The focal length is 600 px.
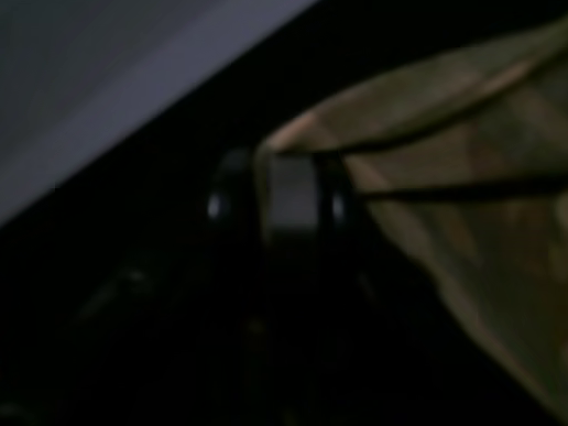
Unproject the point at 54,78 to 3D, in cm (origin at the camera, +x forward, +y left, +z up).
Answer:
(45.7, 17.4, 10.2)

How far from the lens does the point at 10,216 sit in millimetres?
466

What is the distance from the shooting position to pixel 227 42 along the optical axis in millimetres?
433

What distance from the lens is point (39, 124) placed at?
0.481 metres

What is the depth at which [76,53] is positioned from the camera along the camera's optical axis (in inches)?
17.61

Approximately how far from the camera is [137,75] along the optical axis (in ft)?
1.540

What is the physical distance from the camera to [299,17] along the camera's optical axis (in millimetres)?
408

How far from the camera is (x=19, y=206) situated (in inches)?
18.36

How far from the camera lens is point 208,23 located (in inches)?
17.88

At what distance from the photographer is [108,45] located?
1.482 feet
